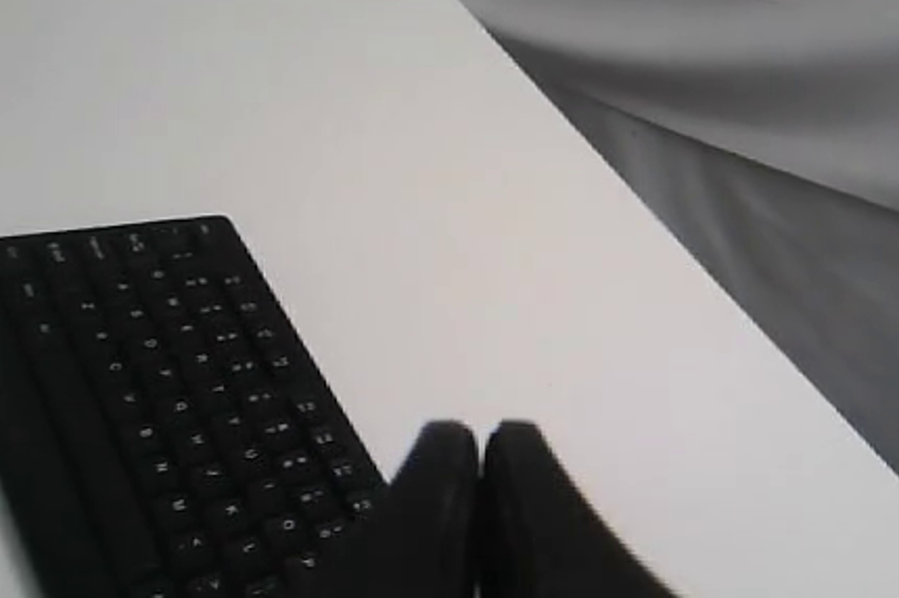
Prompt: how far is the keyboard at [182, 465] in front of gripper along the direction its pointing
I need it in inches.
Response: 10.8

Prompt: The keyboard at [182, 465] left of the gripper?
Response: Yes

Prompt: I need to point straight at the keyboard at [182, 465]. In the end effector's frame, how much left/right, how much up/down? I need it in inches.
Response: 4.6 to the left / 6.2 down

